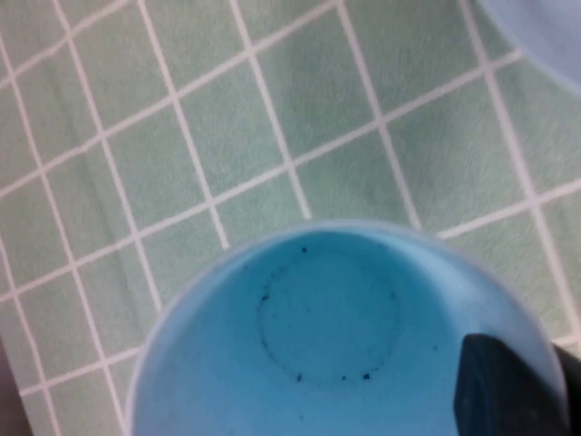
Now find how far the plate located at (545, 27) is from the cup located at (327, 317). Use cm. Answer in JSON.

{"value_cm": 12.7}

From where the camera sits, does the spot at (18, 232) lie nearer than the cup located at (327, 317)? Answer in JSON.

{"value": false}

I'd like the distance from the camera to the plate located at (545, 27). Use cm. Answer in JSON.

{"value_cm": 19.1}

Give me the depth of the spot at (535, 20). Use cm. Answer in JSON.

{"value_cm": 19.1}

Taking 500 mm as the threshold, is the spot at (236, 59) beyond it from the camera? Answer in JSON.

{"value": false}

